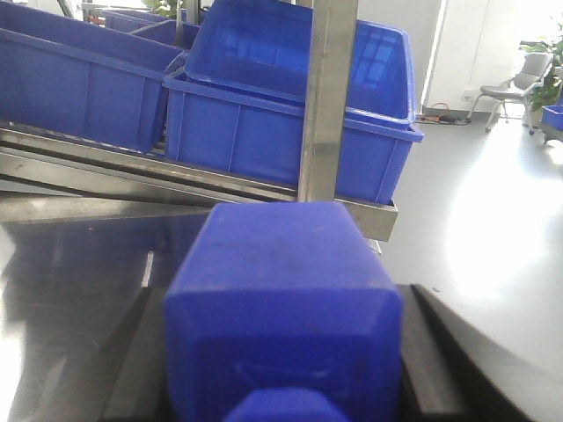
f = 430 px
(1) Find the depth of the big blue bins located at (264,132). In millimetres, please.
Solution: 784 mm
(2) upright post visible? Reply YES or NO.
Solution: YES
